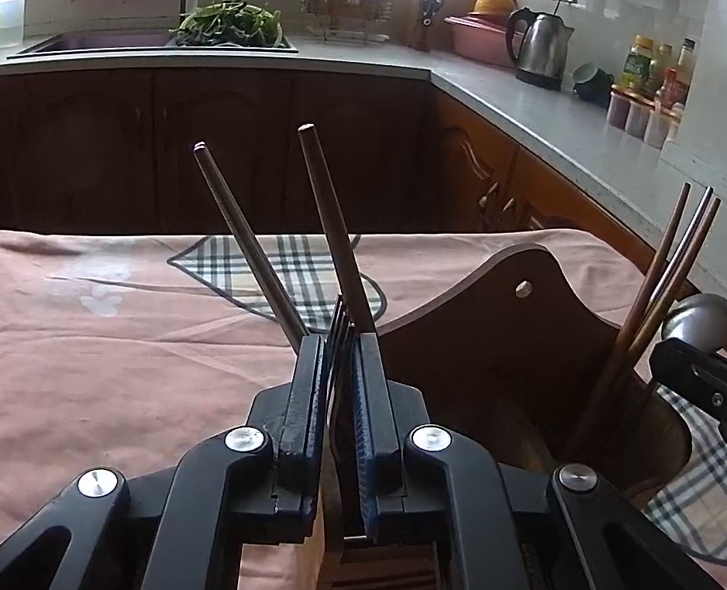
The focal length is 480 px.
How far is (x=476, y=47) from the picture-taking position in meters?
1.386

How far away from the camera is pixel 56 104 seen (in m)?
0.941

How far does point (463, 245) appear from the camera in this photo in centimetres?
51.4

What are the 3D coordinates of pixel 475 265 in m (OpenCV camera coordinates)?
(0.116, -0.029, 0.486)

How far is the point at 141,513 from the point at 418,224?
122.7cm

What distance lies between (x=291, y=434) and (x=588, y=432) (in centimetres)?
15.3

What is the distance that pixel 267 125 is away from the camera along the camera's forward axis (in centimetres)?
113.0

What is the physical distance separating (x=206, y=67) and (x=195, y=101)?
0.091 m

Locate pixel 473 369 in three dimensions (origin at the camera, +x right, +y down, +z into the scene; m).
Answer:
(0.040, 0.028, 0.171)

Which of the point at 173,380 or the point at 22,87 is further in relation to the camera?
the point at 22,87

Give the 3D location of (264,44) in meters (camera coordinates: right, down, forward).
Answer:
(-0.266, -0.676, 1.154)

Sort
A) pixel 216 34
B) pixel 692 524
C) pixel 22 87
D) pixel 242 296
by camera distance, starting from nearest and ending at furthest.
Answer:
pixel 692 524, pixel 242 296, pixel 22 87, pixel 216 34

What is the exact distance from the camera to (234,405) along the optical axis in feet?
0.983

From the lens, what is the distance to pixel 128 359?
311 millimetres

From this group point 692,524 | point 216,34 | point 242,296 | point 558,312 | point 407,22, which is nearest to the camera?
point 558,312

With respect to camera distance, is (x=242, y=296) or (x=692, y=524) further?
(x=242, y=296)

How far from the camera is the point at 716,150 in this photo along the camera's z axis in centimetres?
67.7

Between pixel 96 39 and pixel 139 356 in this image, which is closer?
pixel 139 356

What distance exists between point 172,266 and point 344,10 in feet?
4.122

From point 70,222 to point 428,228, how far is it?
38.64 inches

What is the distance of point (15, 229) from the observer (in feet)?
3.612

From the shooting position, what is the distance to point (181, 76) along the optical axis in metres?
0.996

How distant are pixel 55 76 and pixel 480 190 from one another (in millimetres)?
1039
